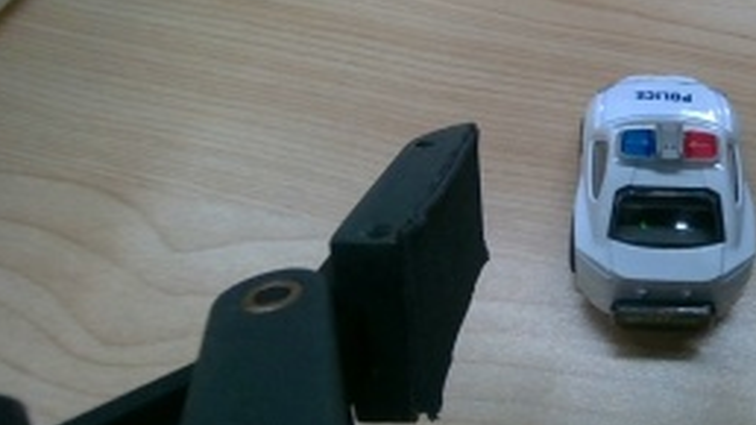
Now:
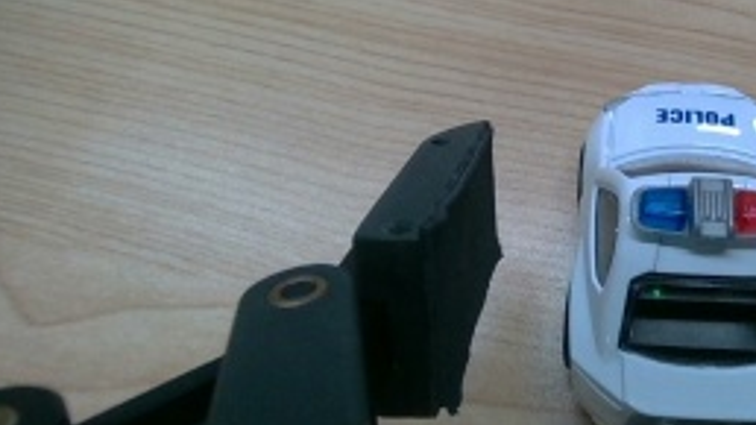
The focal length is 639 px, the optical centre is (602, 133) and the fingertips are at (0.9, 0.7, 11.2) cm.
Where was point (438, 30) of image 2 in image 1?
[471, 42]
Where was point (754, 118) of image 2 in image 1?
[707, 97]
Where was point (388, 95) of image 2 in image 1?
[434, 89]
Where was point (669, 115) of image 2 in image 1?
[645, 95]
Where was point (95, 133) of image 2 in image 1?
[211, 118]
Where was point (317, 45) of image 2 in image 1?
[378, 53]
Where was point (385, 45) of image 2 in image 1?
[430, 53]
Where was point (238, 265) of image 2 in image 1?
[325, 210]
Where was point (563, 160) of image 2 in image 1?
[566, 134]
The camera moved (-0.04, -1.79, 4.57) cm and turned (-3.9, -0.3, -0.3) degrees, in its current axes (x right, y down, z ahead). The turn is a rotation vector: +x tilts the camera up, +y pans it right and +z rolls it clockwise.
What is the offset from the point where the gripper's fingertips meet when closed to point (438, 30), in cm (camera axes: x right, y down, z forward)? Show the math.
In image 1: (471, 42)
Lens distortion: small
Corrected for the turn = (471, 42) rotated by (3.9, 0.3, 0.3) degrees = (474, -3)
Disparity in x = 474 − 438 = 36 px
Pixels from centre = 474 − 602 = -128 px
Depth = (focal length × move right − pixels from centre × move ahead) ÷ disparity = (639 × (-0.04) − (-128) × 4.57) ÷ 36 = (-25.56 − (-584.96)) ÷ 36 = 559.4 ÷ 36 = 15.5 cm
Right of the camera = (x − centre x) × depth ÷ focal length = (438 − 602) × 15.5 ÷ 639 = -4.0 cm
Down from the camera = (y − centre y) × depth ÷ focal length = (30 − 133) × 15.5 ÷ 639 = -2.5 cm
From the fingertips = (right, down, depth) − fingertips = (-4.0, -2.5, 15.5) − (0.9, 0.7, 11.2) = (-4.9, -3.2, 4.3) cm
Between the fingers? no
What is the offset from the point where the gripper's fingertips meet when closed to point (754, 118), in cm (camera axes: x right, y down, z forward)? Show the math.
In image 1: (707, 97)
Lens distortion: small
Corrected for the turn = (707, 97) rotated by (3.9, 0.3, 0.3) degrees = (711, 54)
Disparity in y = 54 − 118 = -64 px
Pixels from centre = 54 − 133 = -79 px
Depth = (focal length × move down − pixels from centre × move ahead) ÷ disparity = (639 × (-1.79) − (-79) × 4.57) ÷ (-64) = (-1143.81 − (-361.03)) ÷ (-64) = -782.78 ÷ (-64) = 12.2 cm
Right of the camera = (x − centre x) × depth ÷ focal length = (754 − 602) × 12.2 ÷ 639 = 2.9 cm
Down from the camera = (y − centre y) × depth ÷ focal length = (118 − 133) × 12.2 ÷ 639 = -0.3 cm
From the fingertips = (right, down, depth) − fingertips = (2.9, -0.3, 12.2) − (0.9, 0.7, 11.2) = (2.0, -1.0, 1.0) cm
Between the fingers? maybe
